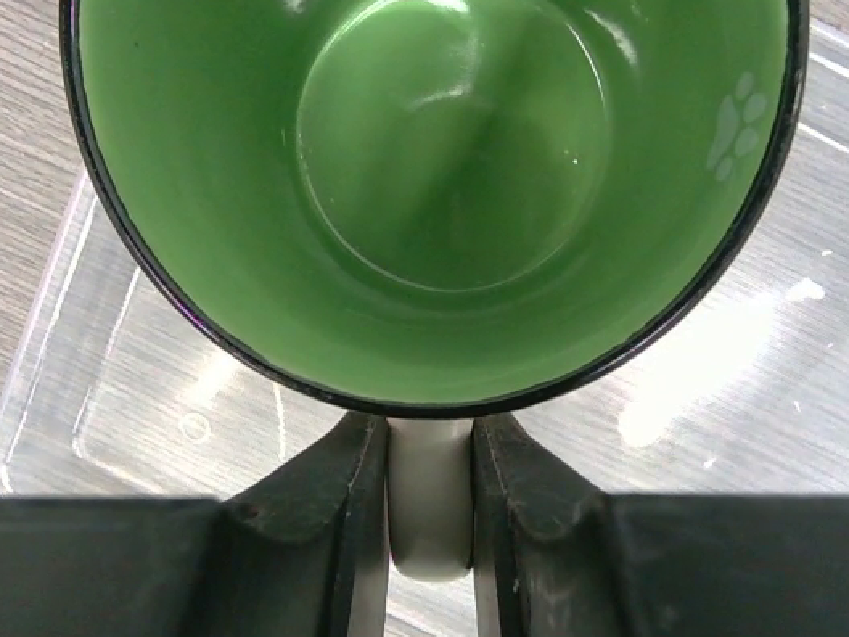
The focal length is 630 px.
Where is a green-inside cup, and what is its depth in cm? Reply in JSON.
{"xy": [434, 168], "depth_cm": 15.8}
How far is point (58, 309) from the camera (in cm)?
21.2
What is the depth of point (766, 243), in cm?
19.3
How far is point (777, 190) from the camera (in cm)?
18.9
